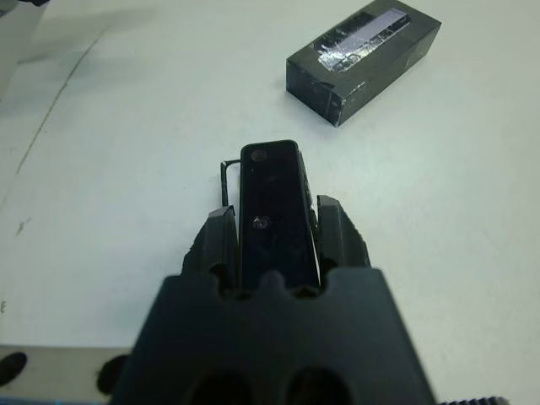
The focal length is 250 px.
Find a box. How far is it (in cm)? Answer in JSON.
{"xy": [338, 72], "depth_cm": 16.7}
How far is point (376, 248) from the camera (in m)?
0.15
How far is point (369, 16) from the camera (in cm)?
18.8
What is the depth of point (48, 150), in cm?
17.8
